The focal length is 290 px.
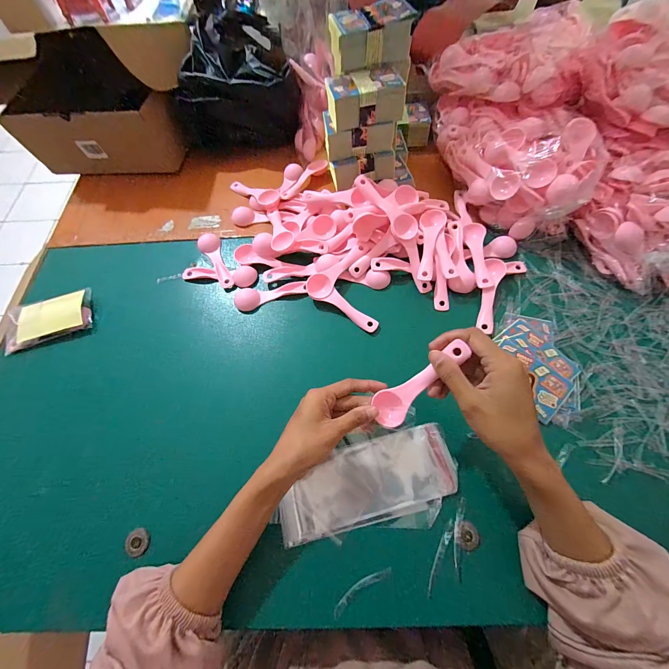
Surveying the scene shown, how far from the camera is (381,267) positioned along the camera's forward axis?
1.378ft

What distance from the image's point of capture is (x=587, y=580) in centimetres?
22.0

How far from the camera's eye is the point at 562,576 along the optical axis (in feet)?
0.77

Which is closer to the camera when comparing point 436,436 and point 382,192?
point 436,436

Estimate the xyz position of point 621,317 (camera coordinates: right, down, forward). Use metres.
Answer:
(0.381, -0.022, 0.386)

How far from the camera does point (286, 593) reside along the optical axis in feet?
0.91

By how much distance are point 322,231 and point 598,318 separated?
39.8 centimetres

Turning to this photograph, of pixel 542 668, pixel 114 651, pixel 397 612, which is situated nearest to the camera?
pixel 114 651

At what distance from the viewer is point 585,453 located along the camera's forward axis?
1.054ft

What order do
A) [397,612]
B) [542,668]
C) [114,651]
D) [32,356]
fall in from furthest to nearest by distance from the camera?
1. [32,356]
2. [542,668]
3. [397,612]
4. [114,651]

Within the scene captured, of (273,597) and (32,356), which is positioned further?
(32,356)

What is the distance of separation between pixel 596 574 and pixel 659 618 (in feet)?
0.12

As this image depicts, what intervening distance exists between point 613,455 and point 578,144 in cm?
39.3

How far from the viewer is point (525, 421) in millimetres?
226

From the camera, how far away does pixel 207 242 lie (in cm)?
46.5

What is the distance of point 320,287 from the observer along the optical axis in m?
0.41

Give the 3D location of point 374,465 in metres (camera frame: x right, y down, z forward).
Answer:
(0.046, 0.150, 0.333)

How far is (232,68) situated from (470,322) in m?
0.57

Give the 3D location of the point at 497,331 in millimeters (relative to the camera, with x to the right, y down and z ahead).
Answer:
(216, -4, 386)

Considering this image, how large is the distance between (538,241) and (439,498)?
0.39 meters

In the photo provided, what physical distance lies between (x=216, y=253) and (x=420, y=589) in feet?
1.63

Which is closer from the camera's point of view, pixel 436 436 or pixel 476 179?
pixel 436 436

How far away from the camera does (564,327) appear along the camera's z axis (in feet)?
1.27
